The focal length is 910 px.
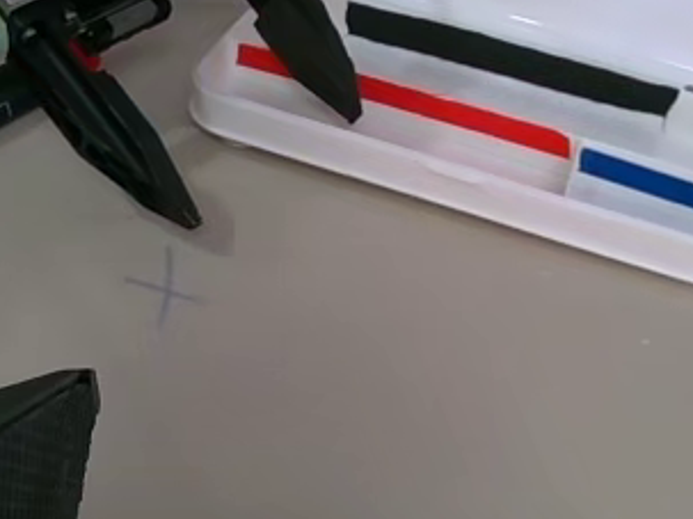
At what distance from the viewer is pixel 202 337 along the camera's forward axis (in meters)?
0.247

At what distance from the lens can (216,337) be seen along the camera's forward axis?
24.7 centimetres

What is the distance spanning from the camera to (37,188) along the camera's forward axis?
284 mm

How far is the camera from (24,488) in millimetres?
79

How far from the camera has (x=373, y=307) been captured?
0.864 feet

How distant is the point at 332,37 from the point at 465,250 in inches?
3.29

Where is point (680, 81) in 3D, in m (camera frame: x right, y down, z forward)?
(0.119, -0.064, 0.328)

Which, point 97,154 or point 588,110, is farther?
point 588,110

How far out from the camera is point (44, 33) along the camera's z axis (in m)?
0.272

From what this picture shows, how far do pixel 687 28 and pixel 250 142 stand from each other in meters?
0.157

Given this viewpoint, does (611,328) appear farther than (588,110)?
No

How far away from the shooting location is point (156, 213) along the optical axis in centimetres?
28.0

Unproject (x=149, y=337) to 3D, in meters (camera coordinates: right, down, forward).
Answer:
(-0.054, 0.021, 0.245)

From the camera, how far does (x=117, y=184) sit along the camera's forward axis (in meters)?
0.286

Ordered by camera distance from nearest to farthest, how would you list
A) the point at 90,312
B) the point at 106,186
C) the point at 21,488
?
the point at 21,488 → the point at 90,312 → the point at 106,186

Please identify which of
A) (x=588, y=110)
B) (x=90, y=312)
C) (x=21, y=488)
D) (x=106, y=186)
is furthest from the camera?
(x=588, y=110)

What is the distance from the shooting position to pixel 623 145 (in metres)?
0.326

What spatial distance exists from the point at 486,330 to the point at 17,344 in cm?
13.1

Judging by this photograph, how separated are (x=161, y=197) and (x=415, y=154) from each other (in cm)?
8.2

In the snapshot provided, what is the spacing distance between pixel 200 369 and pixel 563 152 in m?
0.152

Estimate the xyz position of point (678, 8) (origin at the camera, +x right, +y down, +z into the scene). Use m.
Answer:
(0.114, -0.086, 0.316)

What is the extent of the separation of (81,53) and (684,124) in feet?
0.710
